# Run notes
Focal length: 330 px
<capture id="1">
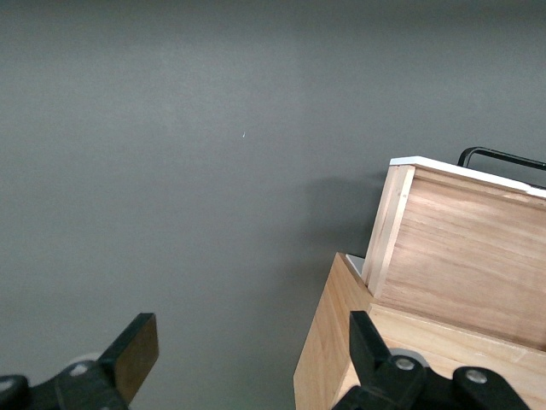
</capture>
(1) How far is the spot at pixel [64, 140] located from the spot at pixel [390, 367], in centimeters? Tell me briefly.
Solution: Somewhere around 60.4 cm.
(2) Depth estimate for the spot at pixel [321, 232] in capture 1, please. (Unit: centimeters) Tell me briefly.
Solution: Estimated at 57.0 cm.
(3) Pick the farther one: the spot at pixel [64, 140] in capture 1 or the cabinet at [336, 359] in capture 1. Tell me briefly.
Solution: The spot at pixel [64, 140] in capture 1 sits farther back.
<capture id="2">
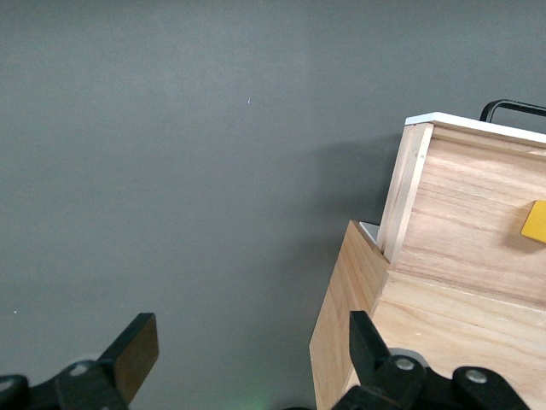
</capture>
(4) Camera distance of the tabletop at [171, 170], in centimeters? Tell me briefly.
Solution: 54.3 cm from the camera.
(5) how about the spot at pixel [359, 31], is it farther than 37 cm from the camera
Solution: Yes.
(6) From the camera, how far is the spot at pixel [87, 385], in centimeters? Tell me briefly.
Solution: 9.6 cm, roughly.
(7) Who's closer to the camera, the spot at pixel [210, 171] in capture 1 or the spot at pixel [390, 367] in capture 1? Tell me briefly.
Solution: The spot at pixel [390, 367] in capture 1, by the look of it.
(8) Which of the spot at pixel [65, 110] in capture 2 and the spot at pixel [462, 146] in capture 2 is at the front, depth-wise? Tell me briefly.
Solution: It looks like the spot at pixel [462, 146] in capture 2 is nearer.
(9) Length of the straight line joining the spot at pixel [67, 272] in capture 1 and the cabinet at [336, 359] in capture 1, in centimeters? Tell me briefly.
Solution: It comes to 48.0 cm.
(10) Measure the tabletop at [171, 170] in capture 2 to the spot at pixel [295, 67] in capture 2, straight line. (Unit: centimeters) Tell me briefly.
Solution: Best guess: 25.5 cm.
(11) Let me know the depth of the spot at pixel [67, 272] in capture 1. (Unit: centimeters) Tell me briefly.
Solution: It's 58.1 cm away.
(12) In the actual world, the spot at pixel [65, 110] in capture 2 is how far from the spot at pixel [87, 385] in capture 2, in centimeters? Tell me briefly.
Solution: Straight line: 54.9 cm.
